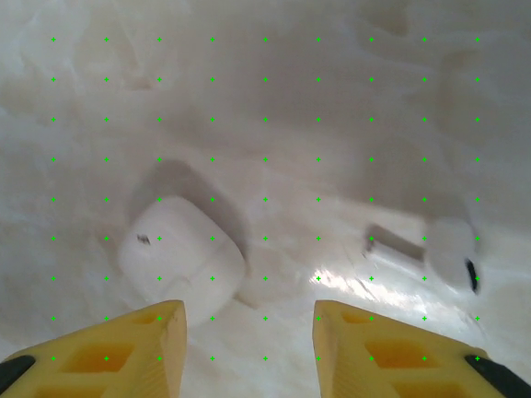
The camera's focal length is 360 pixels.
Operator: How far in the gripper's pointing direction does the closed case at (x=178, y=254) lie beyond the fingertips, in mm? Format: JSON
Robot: {"result_mm": 33}
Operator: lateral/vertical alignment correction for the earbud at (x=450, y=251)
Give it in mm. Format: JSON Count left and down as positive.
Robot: {"left_mm": -62, "down_mm": -4}
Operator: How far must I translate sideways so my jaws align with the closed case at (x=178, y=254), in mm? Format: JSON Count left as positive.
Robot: {"left_mm": 24}
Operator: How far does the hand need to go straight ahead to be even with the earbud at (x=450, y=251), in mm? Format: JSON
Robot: {"result_mm": 22}
